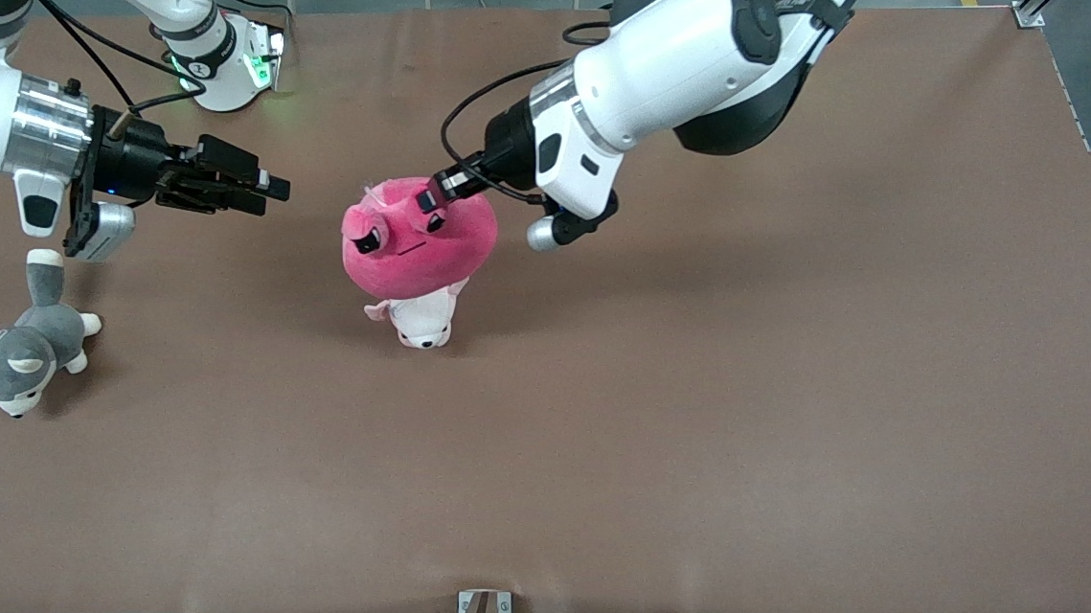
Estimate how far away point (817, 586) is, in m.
0.96
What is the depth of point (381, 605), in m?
0.97
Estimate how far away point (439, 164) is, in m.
1.24
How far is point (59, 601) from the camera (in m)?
0.98
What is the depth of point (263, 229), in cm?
120.1
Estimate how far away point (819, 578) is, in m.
0.97
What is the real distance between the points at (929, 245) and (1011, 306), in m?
0.16
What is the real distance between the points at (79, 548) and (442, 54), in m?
1.12
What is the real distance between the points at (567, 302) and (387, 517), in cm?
47.8
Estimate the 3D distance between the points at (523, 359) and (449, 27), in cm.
74.4
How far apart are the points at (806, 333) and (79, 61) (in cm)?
155.6
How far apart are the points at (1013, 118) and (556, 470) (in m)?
1.17
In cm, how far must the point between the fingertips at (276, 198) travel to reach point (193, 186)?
9.6
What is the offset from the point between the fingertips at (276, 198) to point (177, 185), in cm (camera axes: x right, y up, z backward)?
-6.6, -0.1, 8.2
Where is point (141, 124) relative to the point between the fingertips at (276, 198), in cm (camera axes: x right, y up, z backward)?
-8.2, 4.7, 11.5
